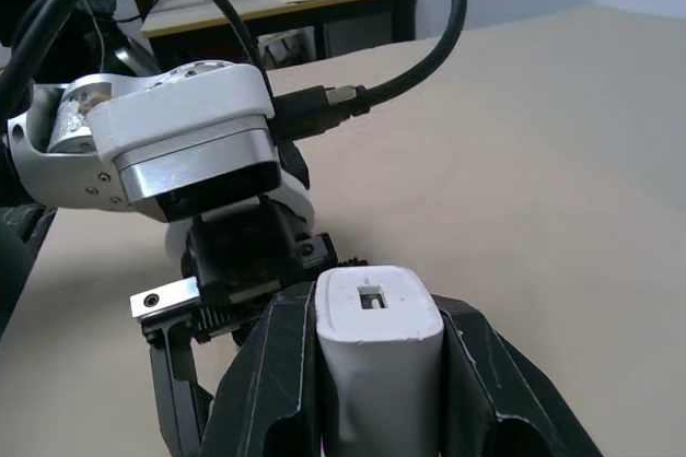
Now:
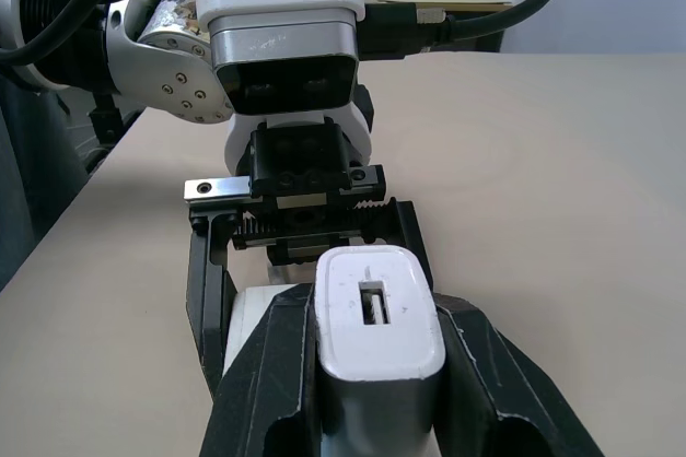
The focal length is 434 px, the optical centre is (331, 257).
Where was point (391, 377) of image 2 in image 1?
moved
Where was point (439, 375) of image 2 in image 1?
on the gripper
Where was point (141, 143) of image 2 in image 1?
[74, 230]
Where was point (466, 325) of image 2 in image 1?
on the gripper
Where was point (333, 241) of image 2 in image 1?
hidden
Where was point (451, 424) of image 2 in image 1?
on the gripper
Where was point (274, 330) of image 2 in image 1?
on the gripper
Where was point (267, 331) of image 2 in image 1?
on the gripper
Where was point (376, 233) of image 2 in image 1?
hidden
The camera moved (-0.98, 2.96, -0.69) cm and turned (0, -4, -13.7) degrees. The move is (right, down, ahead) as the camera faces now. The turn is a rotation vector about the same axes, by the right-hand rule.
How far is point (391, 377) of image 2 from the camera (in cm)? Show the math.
In image 1: it moved, so can't triangulate
Estimated depth ≈ 6.8 cm
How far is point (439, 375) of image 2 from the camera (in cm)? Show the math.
In image 1: it moves with the camera, so can't triangulate
Estimated depth ≈ 7.1 cm
